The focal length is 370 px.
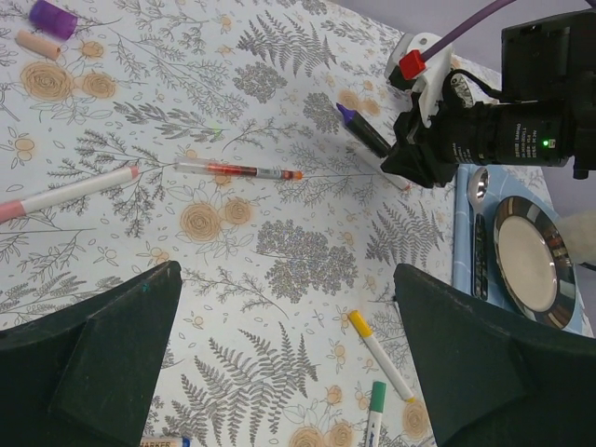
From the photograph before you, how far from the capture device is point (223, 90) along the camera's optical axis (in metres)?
0.411

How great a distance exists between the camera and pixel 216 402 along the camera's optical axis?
314mm

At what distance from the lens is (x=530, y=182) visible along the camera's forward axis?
712mm

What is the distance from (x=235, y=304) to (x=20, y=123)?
0.785ft

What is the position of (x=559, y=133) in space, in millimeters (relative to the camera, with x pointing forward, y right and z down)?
(292, 217, -75)

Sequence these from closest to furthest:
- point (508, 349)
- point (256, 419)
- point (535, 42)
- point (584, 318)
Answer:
point (508, 349)
point (535, 42)
point (256, 419)
point (584, 318)

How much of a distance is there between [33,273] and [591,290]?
898 millimetres

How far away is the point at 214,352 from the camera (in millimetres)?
325

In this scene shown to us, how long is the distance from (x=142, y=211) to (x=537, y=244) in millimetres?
638

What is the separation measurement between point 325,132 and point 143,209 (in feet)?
0.821

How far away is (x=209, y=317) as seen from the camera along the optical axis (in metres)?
0.332

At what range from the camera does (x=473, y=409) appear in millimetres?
87

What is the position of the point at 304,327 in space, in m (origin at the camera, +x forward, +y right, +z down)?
(0.377, 0.014, 0.103)

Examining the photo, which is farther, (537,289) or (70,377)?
(537,289)

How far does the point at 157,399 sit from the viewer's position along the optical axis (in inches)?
11.52

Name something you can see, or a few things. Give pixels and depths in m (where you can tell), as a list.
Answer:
- clear red pen (238, 170)
- yellow cap (358, 323): 0.403 m
- steel plate (548, 312): 0.578 m
- purple cap (51, 20): 0.324 m
- green cap (377, 390): 0.391 m

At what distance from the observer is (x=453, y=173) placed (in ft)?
1.319

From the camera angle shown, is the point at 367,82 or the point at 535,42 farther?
the point at 367,82
